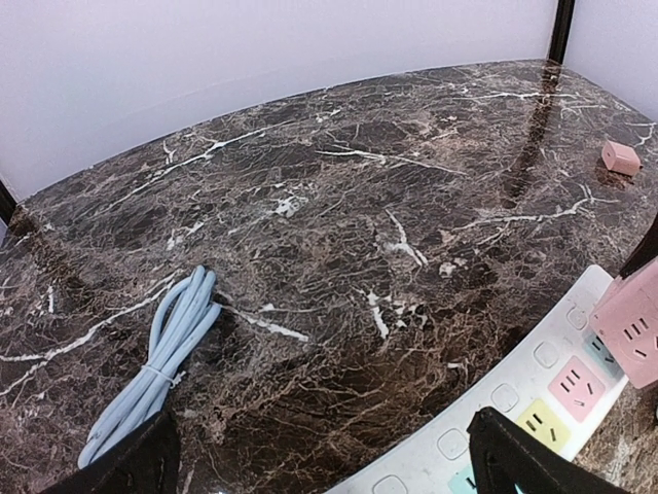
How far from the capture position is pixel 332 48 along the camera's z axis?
50.1cm

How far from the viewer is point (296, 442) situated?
197 millimetres

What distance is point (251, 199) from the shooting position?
0.351 meters

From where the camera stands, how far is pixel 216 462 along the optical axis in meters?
0.189

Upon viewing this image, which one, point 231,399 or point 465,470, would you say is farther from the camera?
point 231,399

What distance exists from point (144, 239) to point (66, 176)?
0.295 metres

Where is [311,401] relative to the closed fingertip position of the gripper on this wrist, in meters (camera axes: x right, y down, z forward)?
(-0.009, 0.045, 0.122)

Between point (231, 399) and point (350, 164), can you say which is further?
point (350, 164)

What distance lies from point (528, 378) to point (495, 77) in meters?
0.545

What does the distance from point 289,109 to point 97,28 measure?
306 millimetres

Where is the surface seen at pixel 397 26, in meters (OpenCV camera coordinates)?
(0.130, -0.374, 0.505)

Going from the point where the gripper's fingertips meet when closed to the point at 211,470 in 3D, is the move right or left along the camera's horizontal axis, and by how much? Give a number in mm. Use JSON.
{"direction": "left", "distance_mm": 72}

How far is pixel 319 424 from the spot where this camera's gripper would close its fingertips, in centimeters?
12.4

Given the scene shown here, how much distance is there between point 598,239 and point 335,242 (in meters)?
0.263

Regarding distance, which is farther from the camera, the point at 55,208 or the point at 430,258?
the point at 55,208

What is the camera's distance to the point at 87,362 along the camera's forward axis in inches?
9.47

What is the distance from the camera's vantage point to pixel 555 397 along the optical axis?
16.5 cm

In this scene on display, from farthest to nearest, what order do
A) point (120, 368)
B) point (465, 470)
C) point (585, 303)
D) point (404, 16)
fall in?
point (404, 16)
point (120, 368)
point (585, 303)
point (465, 470)

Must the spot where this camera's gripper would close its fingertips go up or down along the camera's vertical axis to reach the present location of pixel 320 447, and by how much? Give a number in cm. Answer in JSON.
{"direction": "down", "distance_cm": 6.8}

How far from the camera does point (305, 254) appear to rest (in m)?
0.295

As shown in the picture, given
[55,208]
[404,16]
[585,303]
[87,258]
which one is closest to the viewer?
[585,303]

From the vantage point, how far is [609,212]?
0.294 m

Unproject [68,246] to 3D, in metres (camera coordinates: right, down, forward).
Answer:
(-0.292, -0.002, 0.337)

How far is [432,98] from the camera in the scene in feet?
1.543

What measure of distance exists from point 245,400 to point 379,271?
0.465 feet

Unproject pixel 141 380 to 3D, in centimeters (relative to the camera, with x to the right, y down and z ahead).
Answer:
(-11.3, 8.3, 19.3)

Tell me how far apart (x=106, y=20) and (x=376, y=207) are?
43.4 cm
